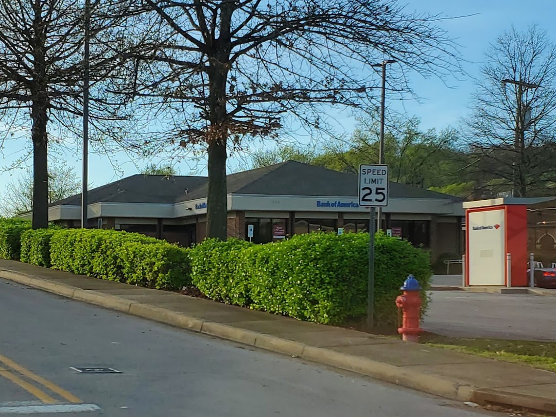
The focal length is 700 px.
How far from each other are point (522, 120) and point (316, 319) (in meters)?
29.6

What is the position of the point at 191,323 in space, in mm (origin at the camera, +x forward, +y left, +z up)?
(12484, 1530, -2033)

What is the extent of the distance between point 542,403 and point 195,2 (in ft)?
36.2

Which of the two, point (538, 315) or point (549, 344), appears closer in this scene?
point (549, 344)

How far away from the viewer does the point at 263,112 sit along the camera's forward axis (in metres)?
15.0

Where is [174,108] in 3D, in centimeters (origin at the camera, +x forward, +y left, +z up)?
(1535, 225, 217)

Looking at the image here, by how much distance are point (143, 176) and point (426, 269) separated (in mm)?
38510

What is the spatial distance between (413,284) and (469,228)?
56.8ft

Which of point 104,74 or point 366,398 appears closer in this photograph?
point 366,398

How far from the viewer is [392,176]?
57.3 m

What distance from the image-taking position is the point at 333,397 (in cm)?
769

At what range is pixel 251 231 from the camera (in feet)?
113

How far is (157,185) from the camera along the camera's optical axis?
47.6 meters

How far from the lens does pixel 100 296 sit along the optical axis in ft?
51.1

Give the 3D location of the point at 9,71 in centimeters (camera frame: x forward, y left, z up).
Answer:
(2209, 843, 429)

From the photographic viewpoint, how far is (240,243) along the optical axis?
1525 cm

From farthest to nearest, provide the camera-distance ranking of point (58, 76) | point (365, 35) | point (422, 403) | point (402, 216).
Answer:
point (402, 216)
point (58, 76)
point (365, 35)
point (422, 403)

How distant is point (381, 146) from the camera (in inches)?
1145

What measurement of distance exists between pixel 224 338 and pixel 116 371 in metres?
3.37

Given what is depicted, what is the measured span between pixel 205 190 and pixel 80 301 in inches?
1059

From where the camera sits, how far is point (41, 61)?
20.8 m

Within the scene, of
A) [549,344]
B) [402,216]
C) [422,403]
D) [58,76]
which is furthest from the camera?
[402,216]

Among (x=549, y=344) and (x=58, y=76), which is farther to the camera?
(x=58, y=76)
